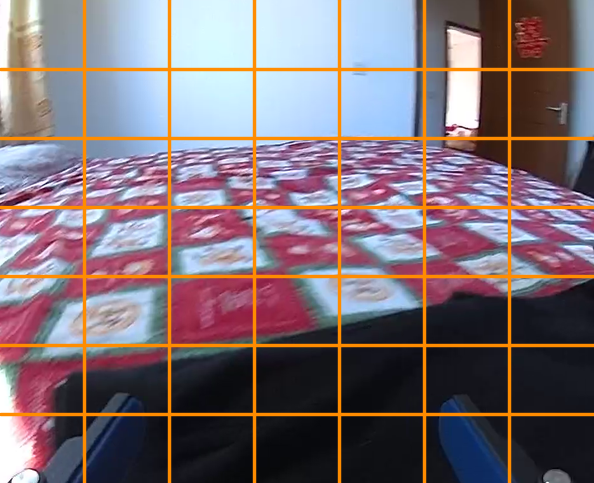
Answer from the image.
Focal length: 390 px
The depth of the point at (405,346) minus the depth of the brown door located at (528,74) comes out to -2.16 meters.
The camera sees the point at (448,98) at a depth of 4.46 meters.
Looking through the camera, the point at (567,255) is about 0.40 meters away.
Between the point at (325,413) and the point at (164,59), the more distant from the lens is the point at (164,59).
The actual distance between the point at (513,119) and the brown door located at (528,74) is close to 0.41 meters.
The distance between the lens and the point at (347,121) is 2.56 meters.
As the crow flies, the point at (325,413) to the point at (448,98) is 5.08 meters.
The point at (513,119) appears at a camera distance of 2.63 meters.
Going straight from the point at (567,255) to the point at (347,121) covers 2.32 meters.
